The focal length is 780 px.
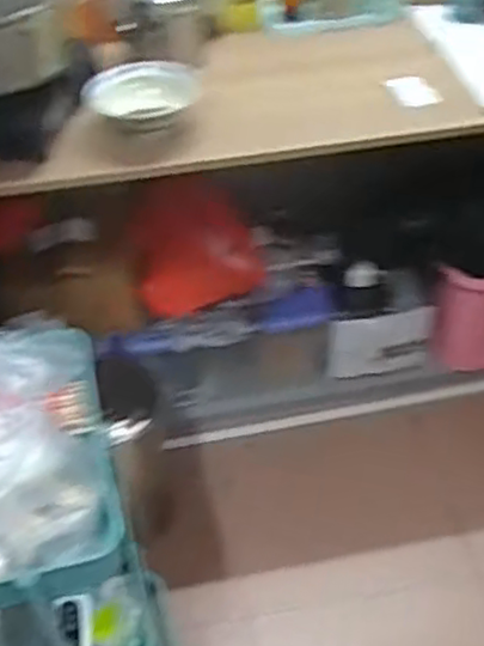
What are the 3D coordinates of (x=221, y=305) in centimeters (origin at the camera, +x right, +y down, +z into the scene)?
(-4.6, -3.8, 176.0)

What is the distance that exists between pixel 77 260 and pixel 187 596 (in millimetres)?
782

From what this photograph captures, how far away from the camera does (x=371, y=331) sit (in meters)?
1.908

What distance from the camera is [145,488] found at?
1568 millimetres

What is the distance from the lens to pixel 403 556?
68.40 inches

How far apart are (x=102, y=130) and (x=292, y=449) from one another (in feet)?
3.085

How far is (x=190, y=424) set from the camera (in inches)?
71.74

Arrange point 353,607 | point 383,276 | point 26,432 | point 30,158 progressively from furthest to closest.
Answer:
1. point 383,276
2. point 353,607
3. point 30,158
4. point 26,432

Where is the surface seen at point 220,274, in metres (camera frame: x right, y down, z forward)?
(-0.048, -0.106, 1.740)

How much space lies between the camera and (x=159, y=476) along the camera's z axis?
5.211 ft

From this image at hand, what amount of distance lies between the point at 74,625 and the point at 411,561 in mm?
867

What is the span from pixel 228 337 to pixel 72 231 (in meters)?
0.422

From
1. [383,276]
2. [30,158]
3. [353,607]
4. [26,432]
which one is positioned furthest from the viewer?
[383,276]

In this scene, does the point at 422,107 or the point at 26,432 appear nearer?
the point at 26,432

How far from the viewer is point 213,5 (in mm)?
1591

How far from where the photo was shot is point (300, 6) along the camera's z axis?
1.670m

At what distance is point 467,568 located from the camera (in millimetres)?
1699

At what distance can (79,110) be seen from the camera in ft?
4.570

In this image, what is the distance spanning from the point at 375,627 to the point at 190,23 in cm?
127.0

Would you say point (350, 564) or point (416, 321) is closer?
point (350, 564)

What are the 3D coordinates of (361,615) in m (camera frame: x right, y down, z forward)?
(0.255, 0.624, 1.623)

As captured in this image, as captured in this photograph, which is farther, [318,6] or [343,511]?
[343,511]

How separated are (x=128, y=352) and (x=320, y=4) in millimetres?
837
